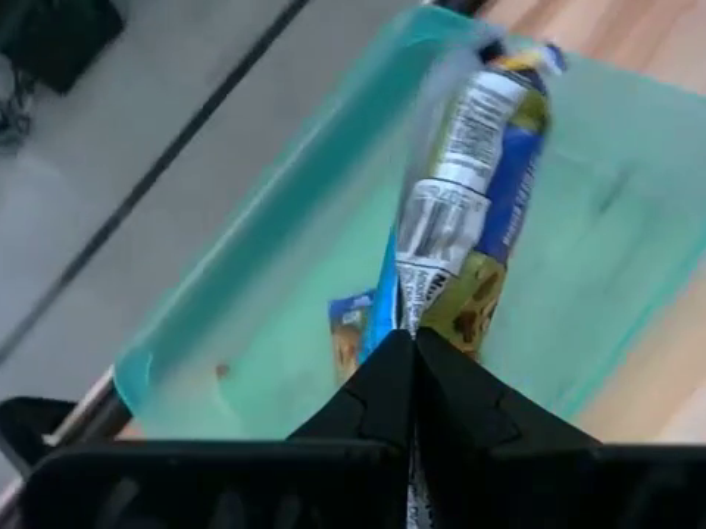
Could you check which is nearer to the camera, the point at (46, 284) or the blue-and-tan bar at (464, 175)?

blue-and-tan bar at (464, 175)

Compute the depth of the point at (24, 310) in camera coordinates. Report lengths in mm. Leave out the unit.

1724

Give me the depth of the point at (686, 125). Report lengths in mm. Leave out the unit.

233

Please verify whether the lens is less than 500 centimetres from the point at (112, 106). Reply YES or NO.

YES

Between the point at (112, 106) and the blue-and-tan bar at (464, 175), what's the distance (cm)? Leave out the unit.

218.5

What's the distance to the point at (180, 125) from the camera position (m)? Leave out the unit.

1.724

